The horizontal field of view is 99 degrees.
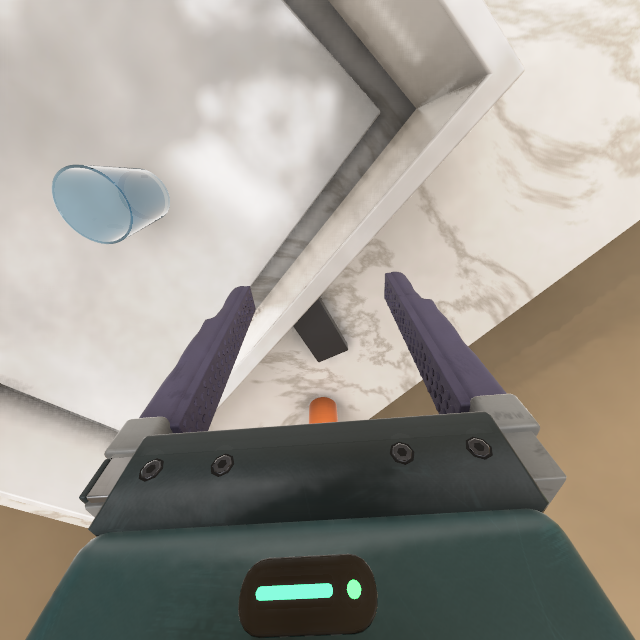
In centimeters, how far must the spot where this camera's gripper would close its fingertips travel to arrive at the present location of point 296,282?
9.1

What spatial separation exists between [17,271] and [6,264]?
0.47 inches

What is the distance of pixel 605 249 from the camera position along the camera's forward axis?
450 millimetres

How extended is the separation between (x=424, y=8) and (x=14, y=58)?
33.4 cm

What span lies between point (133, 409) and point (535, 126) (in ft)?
2.166

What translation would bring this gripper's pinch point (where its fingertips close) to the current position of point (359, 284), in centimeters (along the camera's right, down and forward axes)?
(5.3, -2.9, 19.0)

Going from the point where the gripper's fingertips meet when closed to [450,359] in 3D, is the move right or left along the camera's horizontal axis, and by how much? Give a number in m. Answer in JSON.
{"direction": "right", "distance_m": 0.045}

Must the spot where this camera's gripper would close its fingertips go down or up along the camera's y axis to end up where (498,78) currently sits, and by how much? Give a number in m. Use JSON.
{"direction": "up", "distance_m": 0.118}

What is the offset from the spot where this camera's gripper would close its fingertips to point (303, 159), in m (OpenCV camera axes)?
(-0.015, -0.144, 0.105)

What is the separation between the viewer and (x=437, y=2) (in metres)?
0.138

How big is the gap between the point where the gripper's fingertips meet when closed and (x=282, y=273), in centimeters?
19.1

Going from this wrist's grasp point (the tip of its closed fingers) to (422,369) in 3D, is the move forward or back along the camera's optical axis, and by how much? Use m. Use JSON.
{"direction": "back", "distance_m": 0.060}

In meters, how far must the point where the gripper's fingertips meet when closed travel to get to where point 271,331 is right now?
0.087

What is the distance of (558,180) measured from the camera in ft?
0.970

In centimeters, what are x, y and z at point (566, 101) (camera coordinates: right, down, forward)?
(23.7, -21.0, 26.0)

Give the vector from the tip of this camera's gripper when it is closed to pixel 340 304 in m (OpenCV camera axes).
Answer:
(0.029, -0.004, 0.205)

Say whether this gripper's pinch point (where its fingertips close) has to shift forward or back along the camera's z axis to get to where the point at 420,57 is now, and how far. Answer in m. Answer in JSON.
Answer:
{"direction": "forward", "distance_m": 0.021}

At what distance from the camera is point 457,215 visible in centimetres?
31.3

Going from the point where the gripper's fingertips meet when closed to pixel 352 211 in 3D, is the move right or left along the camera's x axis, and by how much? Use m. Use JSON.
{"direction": "right", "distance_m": 0.029}

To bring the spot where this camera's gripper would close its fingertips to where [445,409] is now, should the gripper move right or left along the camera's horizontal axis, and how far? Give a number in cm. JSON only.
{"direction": "right", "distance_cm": 4.2}
